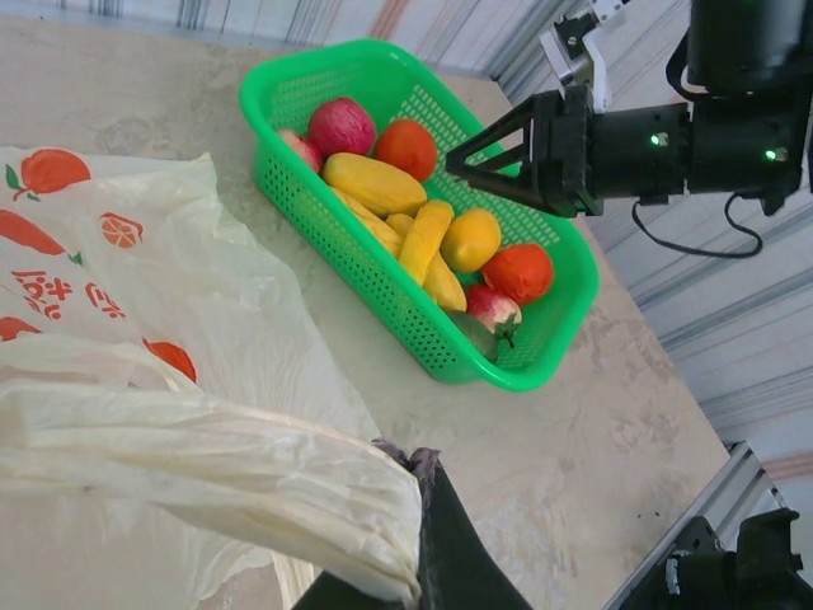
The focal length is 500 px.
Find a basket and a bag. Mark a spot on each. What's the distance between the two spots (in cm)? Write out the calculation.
Basket: at (382, 299), depth ≈ 45.5 cm
Bag: at (127, 280), depth ≈ 34.1 cm
Gap across the image ≈ 17.3 cm
Depth gap = 45.5 - 34.1 = 11.4 cm
Distance = √(gap across the image² + depth gap²) = √(17.3² + 11.4²) = 20.7 cm
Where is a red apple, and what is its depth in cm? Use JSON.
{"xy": [343, 127], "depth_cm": 50.3}
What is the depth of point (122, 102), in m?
0.457
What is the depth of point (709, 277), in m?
0.730
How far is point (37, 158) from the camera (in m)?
0.347
